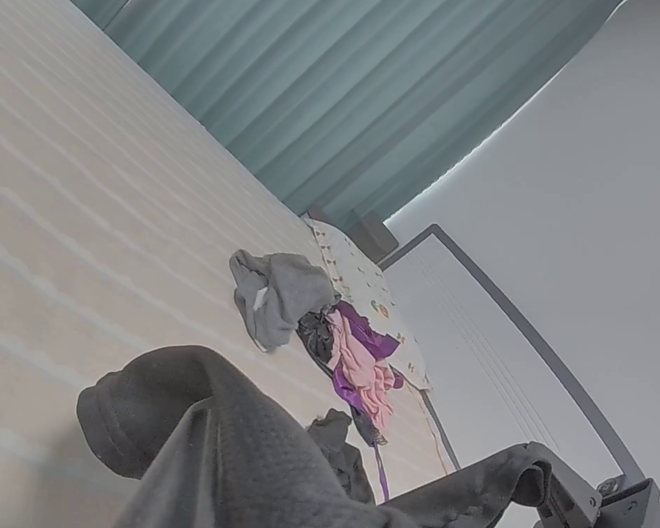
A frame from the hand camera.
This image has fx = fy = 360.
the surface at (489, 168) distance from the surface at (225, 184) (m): 1.40
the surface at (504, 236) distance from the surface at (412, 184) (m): 0.65
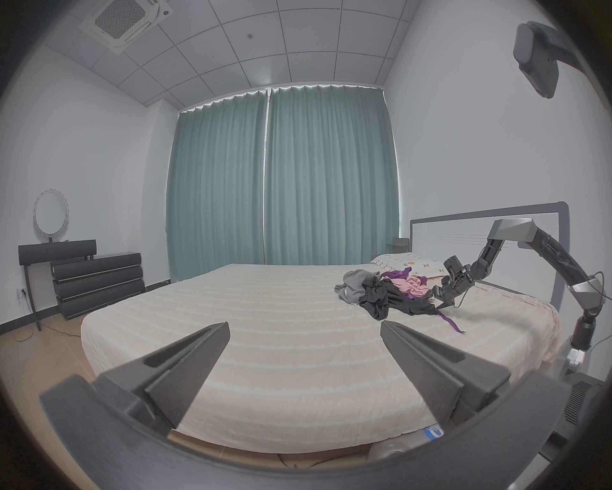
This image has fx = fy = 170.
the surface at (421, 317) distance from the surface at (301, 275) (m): 0.88
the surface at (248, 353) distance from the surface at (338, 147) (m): 2.20
